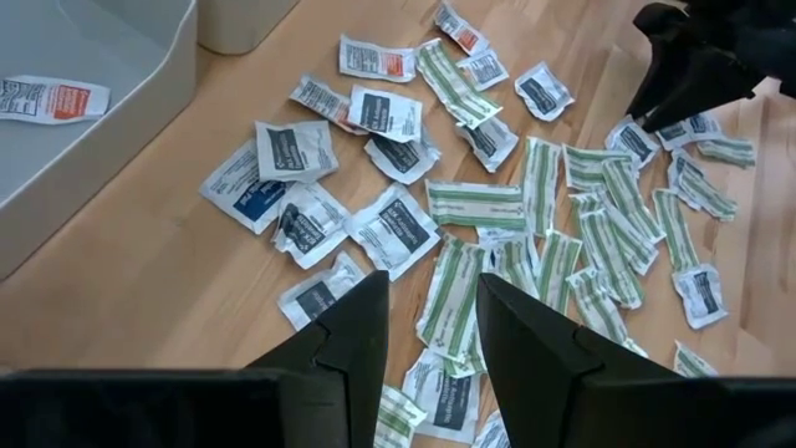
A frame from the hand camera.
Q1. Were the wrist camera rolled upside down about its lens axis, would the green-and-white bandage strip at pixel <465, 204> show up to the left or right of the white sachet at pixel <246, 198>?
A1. left

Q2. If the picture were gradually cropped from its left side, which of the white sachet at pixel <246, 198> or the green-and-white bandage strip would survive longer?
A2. the green-and-white bandage strip

